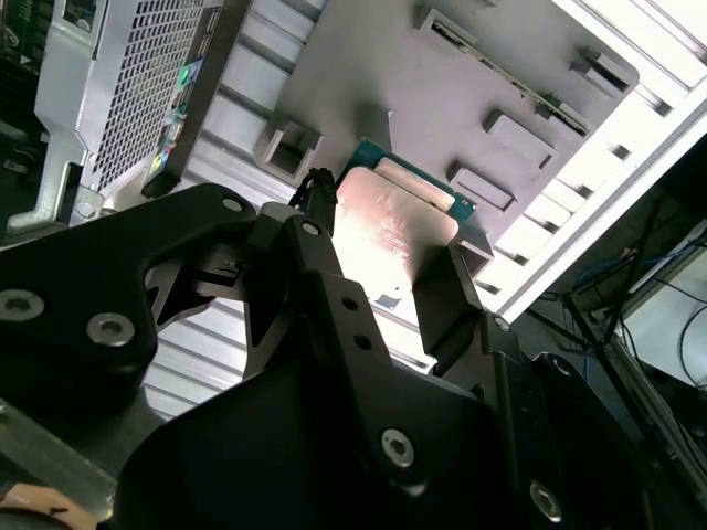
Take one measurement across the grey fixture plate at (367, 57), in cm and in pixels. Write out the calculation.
True span ≈ 21.8 cm
Edges: (314, 32), (580, 146)
Span in the image = √((580 - 314)² + (146 - 32)²) = 289 px
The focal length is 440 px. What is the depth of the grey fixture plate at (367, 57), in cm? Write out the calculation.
Distance = focal length · true span / span in the image = 440 · 21.8 / 289 = 33.2 cm
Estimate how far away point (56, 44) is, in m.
0.160
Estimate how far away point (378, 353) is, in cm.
8.1
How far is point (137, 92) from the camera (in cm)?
22.2
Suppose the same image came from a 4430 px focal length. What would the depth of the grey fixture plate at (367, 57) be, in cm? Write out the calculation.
Distance = focal length · true span / span in the image = 4430 · 21.8 / 289 = 334.2 cm
